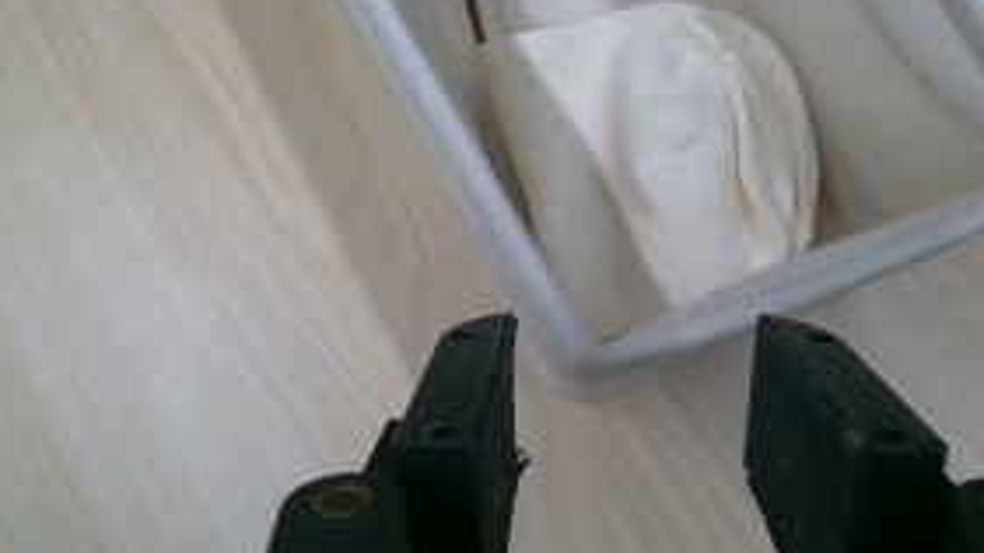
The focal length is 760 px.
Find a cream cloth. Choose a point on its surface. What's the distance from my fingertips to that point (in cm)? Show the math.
Where the fingertips would meet: at (619, 362), depth ≈ 11.2 cm
Cream cloth: at (670, 145), depth ≈ 18.5 cm
Forward = object depth − fingertip depth = 18.5 − 11.2 = 7.3 cm
Right of the fingertips ≈ 1.8 cm
Down from the fingertips ≈ -4.8 cm
Straight-line distance = √(forward² + right² + down²) = √(7.3² + 1.8² + (-4.8)²) = 8.9 cm
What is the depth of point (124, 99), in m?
0.241
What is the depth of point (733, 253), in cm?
18.2
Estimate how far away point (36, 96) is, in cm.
24.1
